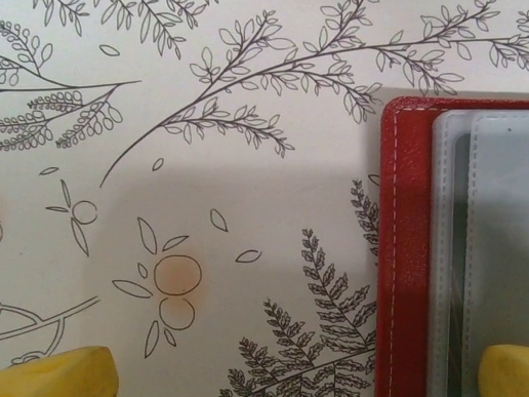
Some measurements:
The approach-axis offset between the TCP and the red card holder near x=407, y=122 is 2.6 centimeters.
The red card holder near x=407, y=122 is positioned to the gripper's right.
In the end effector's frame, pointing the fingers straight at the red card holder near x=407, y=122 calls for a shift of 2.2 centimeters to the right and 5.0 centimeters up.
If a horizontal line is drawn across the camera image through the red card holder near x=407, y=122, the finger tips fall below it.
